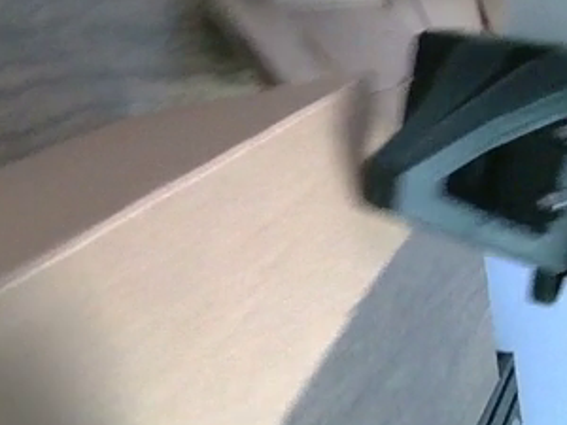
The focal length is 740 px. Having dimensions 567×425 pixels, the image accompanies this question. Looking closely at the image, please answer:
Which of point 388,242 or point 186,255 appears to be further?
point 388,242

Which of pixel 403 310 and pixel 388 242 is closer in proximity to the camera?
pixel 388 242

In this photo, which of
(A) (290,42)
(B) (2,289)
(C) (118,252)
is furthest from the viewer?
(A) (290,42)

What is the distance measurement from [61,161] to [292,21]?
0.664 ft

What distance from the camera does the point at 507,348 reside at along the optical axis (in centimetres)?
83.5

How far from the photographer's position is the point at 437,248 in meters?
0.62

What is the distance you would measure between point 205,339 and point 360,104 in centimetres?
10.5

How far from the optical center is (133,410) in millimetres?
110

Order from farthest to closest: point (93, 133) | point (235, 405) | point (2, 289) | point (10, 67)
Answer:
point (93, 133), point (10, 67), point (235, 405), point (2, 289)

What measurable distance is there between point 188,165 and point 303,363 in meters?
0.05

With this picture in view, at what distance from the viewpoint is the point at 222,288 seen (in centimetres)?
13.9

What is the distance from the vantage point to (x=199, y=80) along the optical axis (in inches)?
12.39

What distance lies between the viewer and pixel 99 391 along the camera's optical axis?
0.340 feet

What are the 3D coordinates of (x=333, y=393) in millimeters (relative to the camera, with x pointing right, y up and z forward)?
(26, -100, 414)

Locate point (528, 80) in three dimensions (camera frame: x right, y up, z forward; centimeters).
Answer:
(6.9, 3.8, 22.3)

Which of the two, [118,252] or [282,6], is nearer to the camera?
[118,252]

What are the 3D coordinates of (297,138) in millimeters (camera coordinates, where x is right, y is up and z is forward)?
(3, 17, 178)

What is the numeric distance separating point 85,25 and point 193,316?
0.515 feet

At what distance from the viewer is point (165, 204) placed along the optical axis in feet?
0.41

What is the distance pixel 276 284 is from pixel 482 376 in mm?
606

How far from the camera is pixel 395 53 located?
453 millimetres

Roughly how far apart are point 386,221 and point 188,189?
0.344ft

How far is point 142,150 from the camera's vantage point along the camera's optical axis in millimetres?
178
